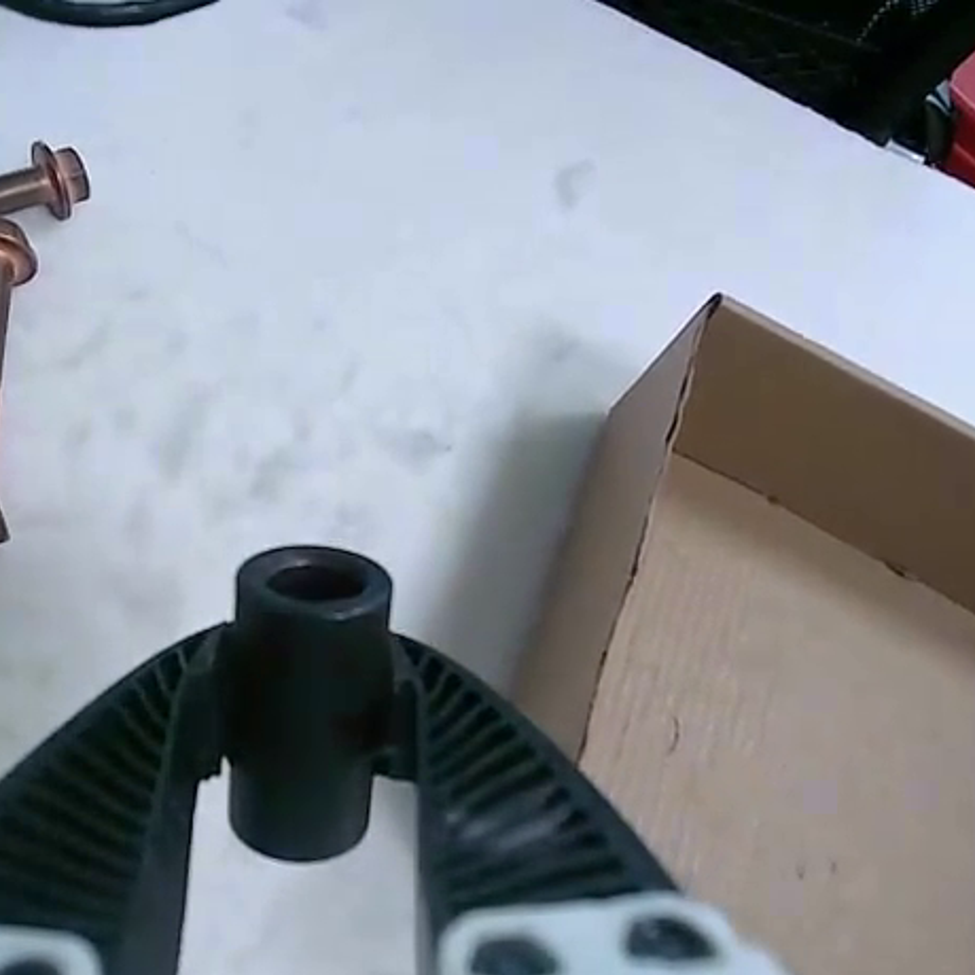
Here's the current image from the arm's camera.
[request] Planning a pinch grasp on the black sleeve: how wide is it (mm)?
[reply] 22mm.
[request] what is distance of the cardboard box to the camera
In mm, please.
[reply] 252mm.
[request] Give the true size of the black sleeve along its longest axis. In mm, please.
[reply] 40mm.
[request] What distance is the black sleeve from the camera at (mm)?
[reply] 116mm.
